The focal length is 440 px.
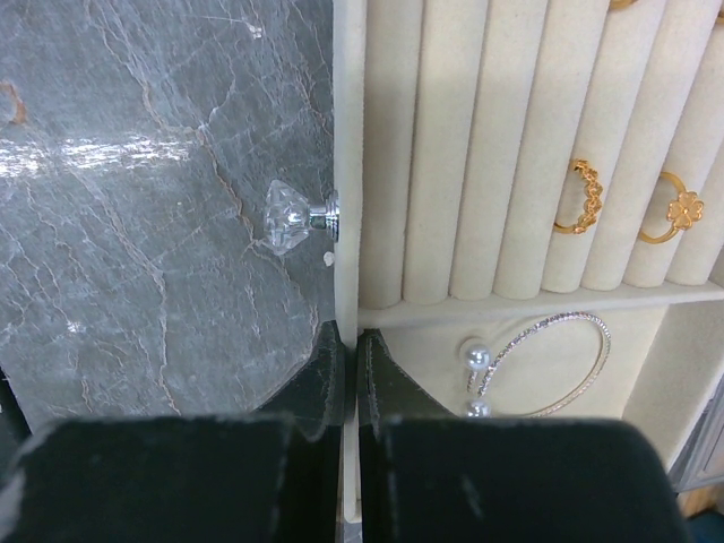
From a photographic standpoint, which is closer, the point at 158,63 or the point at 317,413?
the point at 317,413

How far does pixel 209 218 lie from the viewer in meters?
0.188

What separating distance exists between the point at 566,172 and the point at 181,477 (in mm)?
161

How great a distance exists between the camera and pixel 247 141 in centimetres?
17.8

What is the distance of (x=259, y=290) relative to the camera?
20.9cm

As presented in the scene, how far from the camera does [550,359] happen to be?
198mm

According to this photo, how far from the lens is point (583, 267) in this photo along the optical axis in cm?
17.5

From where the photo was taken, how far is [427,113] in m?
0.145

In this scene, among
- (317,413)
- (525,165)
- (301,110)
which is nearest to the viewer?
(317,413)

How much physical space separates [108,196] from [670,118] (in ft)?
0.695

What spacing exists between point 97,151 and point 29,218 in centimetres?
3.9

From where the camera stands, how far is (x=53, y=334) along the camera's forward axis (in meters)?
0.195

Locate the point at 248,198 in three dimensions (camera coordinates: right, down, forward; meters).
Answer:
(-0.048, -0.032, 0.188)

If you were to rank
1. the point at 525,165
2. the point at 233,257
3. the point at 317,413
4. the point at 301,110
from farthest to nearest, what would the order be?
the point at 233,257 > the point at 301,110 > the point at 525,165 > the point at 317,413

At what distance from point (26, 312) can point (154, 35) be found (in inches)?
5.01

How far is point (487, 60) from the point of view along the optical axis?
0.140m

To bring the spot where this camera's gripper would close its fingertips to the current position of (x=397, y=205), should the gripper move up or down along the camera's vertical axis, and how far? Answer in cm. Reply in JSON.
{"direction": "up", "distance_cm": 4.4}

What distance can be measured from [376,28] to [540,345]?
14.2 cm

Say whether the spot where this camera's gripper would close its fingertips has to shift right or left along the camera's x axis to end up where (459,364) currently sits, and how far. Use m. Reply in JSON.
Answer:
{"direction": "right", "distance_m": 0.045}

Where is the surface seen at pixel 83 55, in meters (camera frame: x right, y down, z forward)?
(-0.096, -0.075, 0.152)

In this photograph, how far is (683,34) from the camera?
0.473 ft

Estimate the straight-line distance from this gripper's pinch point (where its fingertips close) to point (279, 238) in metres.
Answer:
0.066

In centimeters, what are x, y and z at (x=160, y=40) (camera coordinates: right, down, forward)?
(-7.1, -8.2, 15.5)

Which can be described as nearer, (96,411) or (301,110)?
(301,110)

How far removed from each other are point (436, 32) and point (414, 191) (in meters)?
0.050

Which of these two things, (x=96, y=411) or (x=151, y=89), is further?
(x=96, y=411)

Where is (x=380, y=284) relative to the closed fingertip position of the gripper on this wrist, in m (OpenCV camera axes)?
(0.009, -0.016, 0.011)
